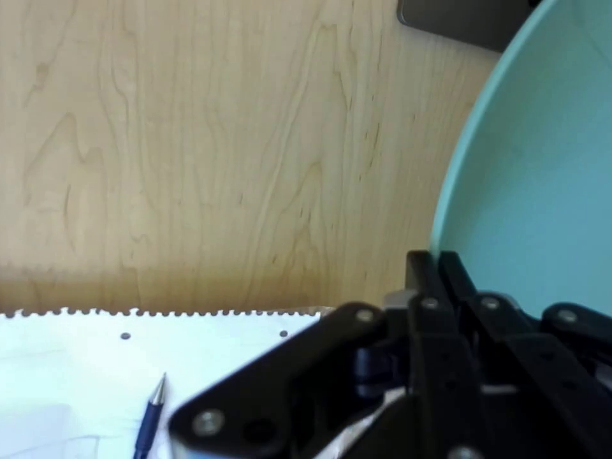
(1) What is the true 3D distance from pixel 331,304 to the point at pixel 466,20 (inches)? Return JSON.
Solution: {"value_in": 9.9}
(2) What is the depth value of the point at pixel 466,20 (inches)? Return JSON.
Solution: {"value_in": 13.8}
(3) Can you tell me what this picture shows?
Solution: A black robotic gripper is at the edge of a light teal plate or dish over a pale wooden surface, with a sheet of torn-edged white paper and a dark pen nearby.
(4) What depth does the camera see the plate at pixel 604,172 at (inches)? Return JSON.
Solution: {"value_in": 7.1}
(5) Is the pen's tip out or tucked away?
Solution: The pen's tip is out.
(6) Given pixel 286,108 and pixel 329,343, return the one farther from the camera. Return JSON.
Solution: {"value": "pixel 286,108"}
